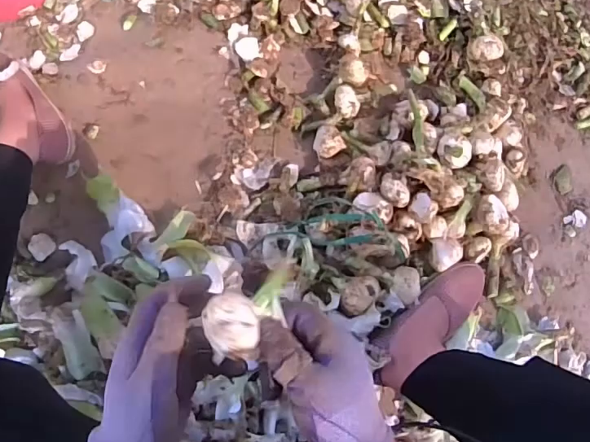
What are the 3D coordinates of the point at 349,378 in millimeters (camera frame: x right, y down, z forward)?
(40, 106, 329)

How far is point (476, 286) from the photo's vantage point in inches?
30.27

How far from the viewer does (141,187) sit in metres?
0.75

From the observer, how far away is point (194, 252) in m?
0.69

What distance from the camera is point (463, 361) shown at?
0.63m

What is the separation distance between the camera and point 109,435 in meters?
0.30

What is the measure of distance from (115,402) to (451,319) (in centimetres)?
53.6

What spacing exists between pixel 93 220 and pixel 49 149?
0.418 feet

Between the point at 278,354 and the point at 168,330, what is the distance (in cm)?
7.5

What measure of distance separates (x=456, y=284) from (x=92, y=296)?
1.759ft

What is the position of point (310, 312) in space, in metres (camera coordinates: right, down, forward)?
(0.012, 0.063, 0.348)

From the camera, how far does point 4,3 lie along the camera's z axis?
0.73 metres

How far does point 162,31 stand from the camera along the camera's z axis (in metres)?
0.80

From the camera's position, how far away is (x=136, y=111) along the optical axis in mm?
774

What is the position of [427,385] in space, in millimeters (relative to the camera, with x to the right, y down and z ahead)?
(183, 215, 630)

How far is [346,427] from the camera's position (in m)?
0.32
